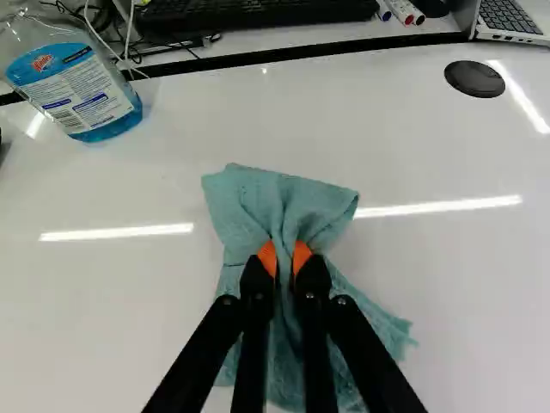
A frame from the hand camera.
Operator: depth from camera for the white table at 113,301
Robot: 19.8 cm.
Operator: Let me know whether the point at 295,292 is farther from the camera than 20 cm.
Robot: No.
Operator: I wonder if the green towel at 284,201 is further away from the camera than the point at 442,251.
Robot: No.
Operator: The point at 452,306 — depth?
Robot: 18.4 cm.
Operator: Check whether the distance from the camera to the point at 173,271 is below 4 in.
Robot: No.
